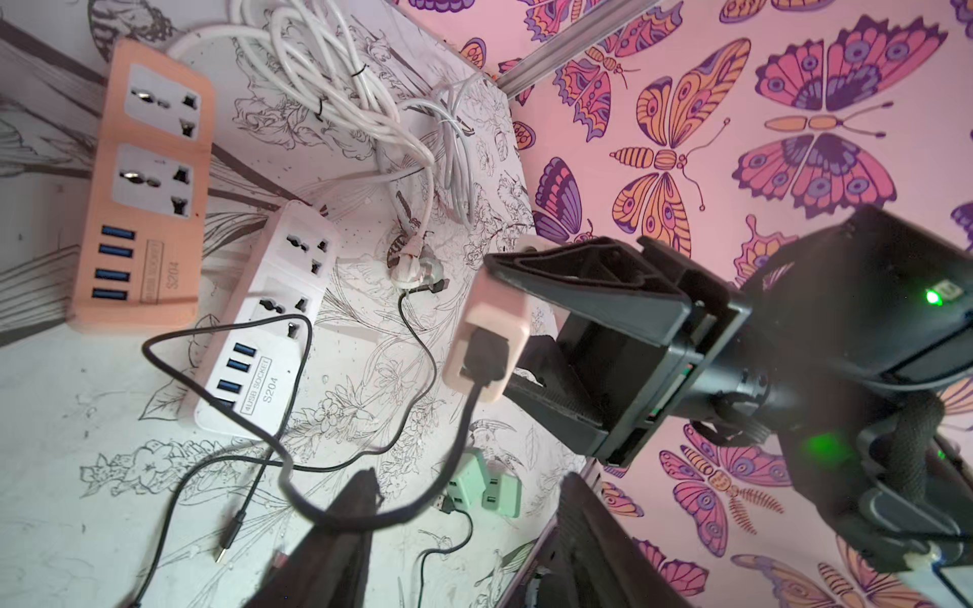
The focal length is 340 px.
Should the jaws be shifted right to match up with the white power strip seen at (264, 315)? no
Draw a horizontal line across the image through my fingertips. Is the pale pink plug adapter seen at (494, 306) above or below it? above
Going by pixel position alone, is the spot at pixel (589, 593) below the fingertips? yes
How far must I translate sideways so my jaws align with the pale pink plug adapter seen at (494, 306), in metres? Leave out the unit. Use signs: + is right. +0.009
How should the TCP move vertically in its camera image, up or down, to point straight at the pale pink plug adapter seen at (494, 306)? up
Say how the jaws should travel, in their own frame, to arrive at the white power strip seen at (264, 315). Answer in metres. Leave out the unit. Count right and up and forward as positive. [-0.137, -0.025, +0.137]
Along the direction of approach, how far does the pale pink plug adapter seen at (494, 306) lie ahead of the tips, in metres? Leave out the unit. 0.048
